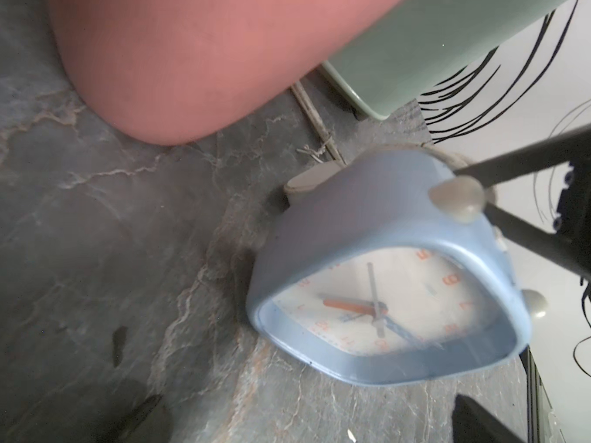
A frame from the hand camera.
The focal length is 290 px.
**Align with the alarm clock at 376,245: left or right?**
I'm going with right.

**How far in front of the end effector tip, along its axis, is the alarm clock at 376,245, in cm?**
It's 0.6cm.

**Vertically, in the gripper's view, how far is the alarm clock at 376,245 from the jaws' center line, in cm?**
A correction of 5.2cm up.

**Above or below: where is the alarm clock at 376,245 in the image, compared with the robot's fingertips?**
In the image, the alarm clock at 376,245 is above the robot's fingertips.

